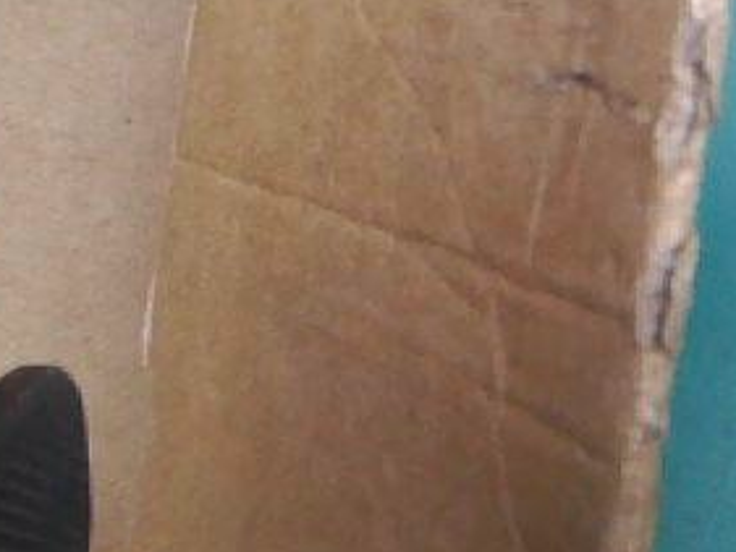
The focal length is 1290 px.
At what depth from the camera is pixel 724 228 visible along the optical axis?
0.22 meters

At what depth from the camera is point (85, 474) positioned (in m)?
0.13

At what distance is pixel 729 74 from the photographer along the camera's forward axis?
0.721 feet

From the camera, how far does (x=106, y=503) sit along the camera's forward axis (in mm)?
240

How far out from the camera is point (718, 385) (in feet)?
0.75

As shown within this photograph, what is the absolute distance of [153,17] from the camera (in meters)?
0.23

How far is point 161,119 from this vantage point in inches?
9.01
